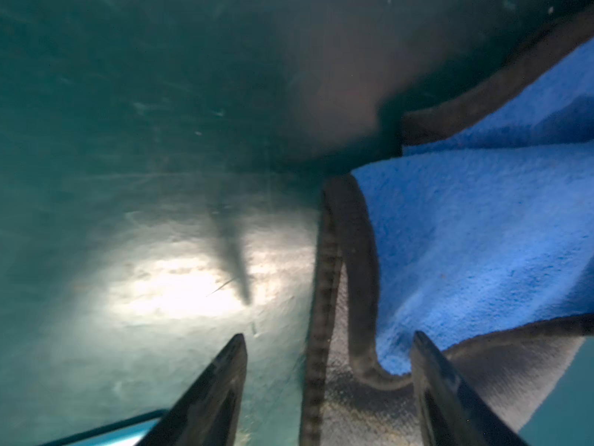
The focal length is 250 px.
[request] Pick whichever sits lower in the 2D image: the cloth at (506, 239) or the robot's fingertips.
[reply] the robot's fingertips
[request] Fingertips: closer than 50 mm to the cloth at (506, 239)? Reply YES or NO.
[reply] NO
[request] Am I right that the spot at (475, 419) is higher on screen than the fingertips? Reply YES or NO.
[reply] NO
